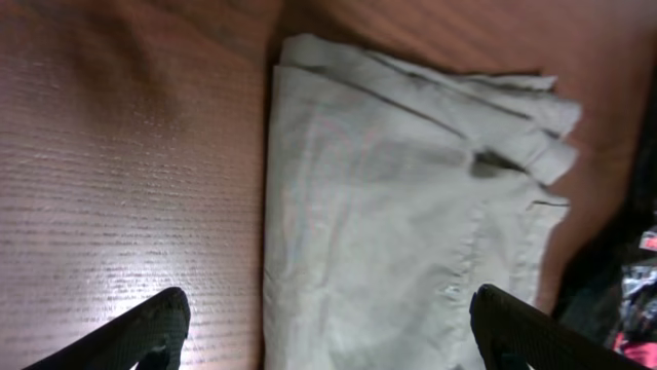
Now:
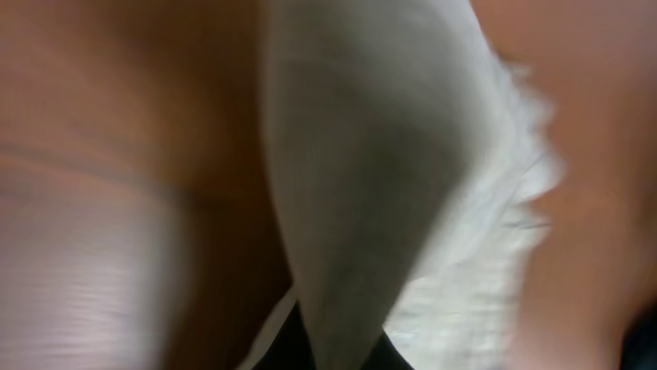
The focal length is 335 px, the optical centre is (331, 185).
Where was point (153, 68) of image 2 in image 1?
out of view
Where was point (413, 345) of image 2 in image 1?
[361, 248]
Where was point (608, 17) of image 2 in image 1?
out of view
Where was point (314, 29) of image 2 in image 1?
out of view
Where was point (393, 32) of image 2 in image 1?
out of view
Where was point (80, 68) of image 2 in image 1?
out of view
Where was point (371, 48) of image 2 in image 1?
out of view
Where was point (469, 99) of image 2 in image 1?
out of view
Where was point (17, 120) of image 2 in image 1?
out of view
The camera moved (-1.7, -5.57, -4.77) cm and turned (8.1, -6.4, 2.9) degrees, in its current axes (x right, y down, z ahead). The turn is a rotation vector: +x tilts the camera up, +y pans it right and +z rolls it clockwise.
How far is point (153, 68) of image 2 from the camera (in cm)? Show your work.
In image 1: out of view, so can't triangulate
Depth ≈ 17.3 cm
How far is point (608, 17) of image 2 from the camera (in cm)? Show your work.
In image 1: out of view, so can't triangulate
Depth ≈ 33.7 cm
